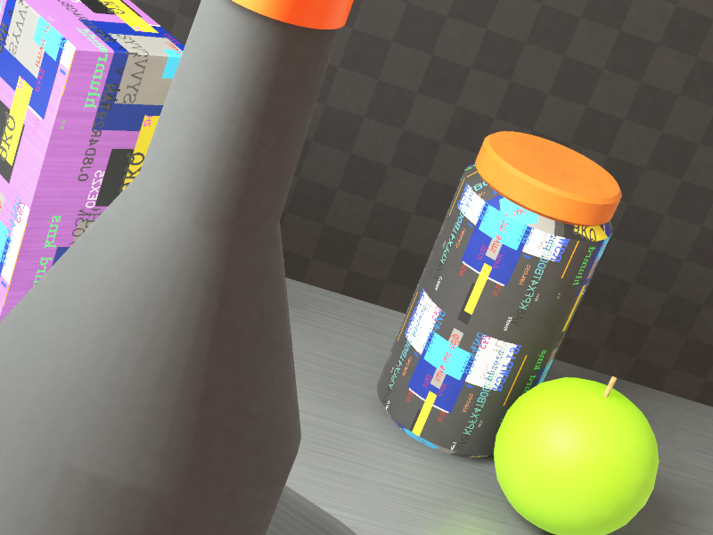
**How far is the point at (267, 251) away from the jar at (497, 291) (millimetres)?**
391 millimeters

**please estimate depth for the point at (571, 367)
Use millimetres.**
882 millimeters

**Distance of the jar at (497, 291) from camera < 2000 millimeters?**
Yes

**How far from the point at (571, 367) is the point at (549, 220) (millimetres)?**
213 millimeters

